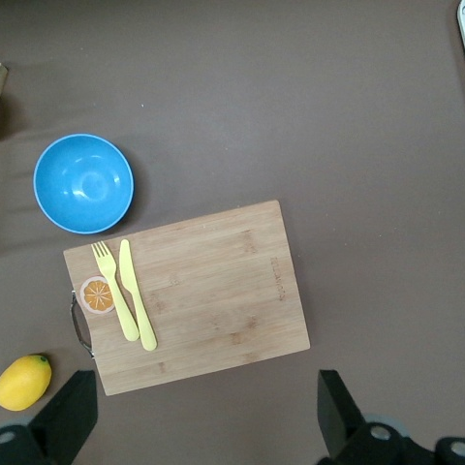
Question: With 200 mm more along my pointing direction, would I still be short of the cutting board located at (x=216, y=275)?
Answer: Yes

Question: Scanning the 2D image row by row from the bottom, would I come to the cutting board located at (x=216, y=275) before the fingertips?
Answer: No

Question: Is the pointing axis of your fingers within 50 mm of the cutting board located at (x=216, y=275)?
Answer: Yes

